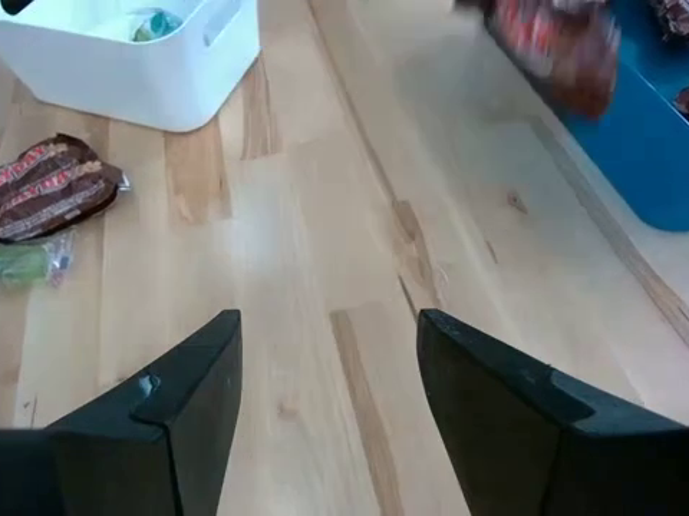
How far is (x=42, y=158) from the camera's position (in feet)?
1.008

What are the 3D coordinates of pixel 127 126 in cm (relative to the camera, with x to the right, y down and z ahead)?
(-17.0, -10.3, 35.1)

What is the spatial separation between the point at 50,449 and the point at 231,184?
294mm

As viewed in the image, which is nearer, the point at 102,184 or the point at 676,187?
the point at 676,187

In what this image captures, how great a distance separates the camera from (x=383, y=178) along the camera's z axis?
12.23 inches

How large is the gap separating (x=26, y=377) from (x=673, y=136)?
1.173 ft

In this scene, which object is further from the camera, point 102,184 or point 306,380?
point 102,184

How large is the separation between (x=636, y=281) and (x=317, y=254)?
0.173 metres

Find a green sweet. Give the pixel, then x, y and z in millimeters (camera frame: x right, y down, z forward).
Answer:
(15, 265), at (-203, 5, 270)

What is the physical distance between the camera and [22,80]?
0.352 m

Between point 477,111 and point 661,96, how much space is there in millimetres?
119

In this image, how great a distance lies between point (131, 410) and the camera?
0.194ft

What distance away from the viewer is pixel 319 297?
0.871 ft

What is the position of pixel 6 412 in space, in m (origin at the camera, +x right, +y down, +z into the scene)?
(-0.181, 0.083, 0.234)

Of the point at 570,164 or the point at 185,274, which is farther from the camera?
the point at 570,164

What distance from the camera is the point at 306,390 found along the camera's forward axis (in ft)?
0.779

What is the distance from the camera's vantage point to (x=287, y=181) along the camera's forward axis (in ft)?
1.028

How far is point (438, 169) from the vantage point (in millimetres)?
313
